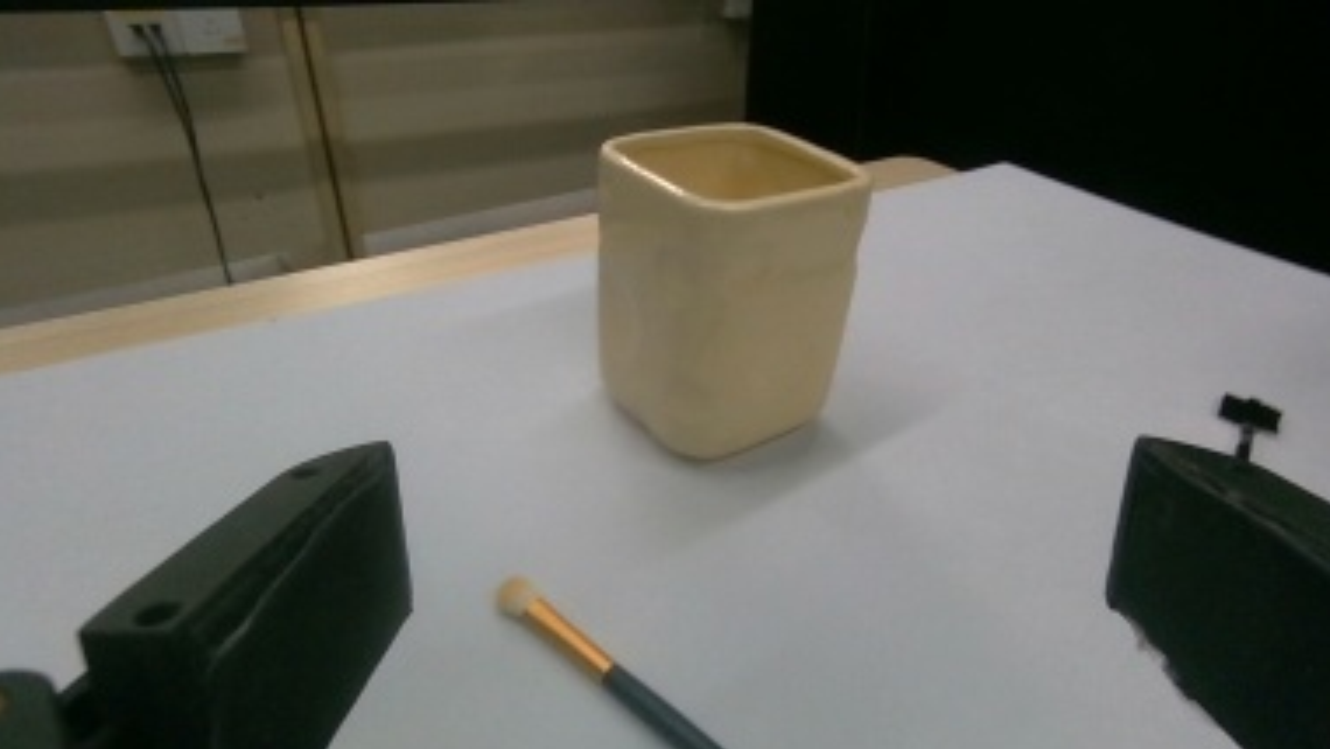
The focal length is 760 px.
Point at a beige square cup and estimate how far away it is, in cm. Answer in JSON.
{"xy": [736, 351], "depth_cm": 26.8}
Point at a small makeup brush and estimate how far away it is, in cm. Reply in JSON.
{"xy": [519, 600], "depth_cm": 24.0}
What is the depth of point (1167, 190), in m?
1.01
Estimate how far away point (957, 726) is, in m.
0.22
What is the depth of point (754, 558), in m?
0.27
